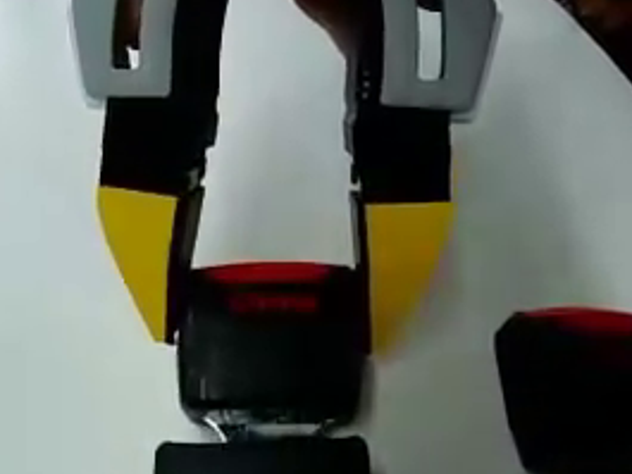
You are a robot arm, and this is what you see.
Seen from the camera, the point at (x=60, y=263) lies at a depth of 17.3cm.
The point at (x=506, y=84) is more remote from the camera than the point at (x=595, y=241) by 6.6cm.
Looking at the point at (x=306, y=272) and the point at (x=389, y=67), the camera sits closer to the point at (x=389, y=67).
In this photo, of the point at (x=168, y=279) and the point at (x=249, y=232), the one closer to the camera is the point at (x=168, y=279).
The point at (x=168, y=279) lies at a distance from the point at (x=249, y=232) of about 6.0cm.
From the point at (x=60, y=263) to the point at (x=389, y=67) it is 13.6cm.
